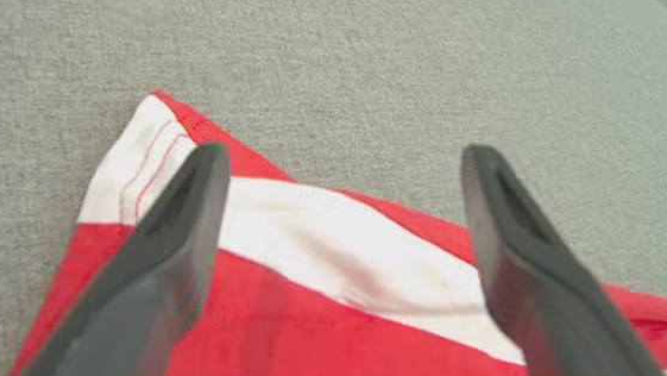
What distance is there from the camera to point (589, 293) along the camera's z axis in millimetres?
74

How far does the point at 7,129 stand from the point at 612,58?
37.6cm

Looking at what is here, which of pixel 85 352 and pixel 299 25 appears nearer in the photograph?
pixel 85 352

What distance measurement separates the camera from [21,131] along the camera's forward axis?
0.153m

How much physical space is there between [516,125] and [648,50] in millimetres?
230

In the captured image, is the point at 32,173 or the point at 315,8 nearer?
the point at 32,173

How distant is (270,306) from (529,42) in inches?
9.56

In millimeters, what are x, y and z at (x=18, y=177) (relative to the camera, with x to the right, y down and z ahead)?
(-81, -3, 148)

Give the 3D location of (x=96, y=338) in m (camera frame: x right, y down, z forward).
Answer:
(-0.027, 0.017, 0.067)

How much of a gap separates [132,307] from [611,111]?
349mm

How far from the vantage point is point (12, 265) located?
5.53 inches

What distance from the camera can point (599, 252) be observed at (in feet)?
0.936

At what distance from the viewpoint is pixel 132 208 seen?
0.156m

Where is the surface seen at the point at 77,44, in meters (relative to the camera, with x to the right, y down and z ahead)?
(-0.078, -0.044, 0.172)

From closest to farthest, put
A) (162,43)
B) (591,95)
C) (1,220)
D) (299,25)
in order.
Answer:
(1,220) → (162,43) → (299,25) → (591,95)

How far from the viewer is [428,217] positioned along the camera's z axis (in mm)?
207

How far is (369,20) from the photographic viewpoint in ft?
0.841

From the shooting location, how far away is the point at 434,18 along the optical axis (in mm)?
286

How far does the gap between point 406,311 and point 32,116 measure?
0.124 meters

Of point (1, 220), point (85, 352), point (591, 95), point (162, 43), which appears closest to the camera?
point (85, 352)

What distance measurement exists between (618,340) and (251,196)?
0.364ft

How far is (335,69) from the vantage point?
23.0 cm

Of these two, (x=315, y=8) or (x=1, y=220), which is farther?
(x=315, y=8)
